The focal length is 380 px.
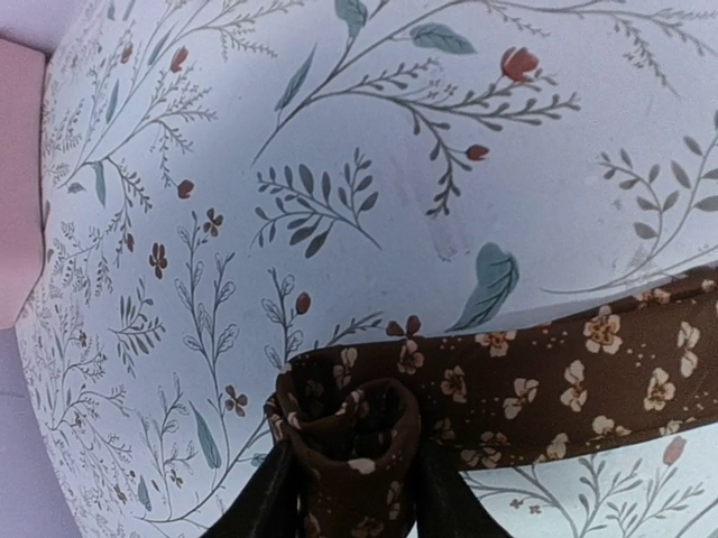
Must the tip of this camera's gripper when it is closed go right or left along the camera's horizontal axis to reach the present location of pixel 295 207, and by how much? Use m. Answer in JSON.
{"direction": "left", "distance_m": 0.021}

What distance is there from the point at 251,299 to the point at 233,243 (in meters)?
0.02

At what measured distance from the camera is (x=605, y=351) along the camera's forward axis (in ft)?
0.26

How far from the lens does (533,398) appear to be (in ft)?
0.29

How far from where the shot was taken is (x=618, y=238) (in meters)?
0.09

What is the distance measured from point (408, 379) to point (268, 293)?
61 millimetres

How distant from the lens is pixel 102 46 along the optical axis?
220 mm

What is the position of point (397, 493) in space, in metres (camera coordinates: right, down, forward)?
(0.009, 0.051, 0.074)

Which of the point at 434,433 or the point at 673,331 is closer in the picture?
the point at 673,331

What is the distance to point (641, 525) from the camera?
0.252ft

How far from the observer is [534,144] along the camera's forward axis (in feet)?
0.31

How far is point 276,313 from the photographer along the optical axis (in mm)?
137

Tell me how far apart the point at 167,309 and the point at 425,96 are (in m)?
0.15

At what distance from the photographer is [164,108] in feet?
0.56

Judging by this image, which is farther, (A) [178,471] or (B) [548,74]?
(A) [178,471]

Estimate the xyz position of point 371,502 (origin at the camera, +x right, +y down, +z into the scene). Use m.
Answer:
(0.003, 0.051, 0.071)

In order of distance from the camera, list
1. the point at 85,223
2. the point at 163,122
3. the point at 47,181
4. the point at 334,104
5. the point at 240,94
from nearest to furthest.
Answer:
the point at 334,104
the point at 240,94
the point at 163,122
the point at 85,223
the point at 47,181

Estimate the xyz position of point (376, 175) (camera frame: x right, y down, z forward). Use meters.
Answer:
(0.006, -0.028, 0.117)

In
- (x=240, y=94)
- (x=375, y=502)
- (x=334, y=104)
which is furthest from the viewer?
(x=240, y=94)

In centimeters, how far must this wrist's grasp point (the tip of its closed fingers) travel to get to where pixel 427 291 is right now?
5.1

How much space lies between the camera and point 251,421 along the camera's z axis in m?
0.15

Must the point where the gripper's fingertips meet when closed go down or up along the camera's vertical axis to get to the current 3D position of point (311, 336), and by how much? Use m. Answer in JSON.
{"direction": "up", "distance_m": 0.027}

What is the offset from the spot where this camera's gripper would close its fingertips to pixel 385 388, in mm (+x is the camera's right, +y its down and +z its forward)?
(8, -17, 8)

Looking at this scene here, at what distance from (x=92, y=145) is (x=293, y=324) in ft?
0.69

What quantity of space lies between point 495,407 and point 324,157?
0.10 m

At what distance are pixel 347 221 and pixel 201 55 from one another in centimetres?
12.0

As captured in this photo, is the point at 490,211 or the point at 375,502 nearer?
the point at 375,502
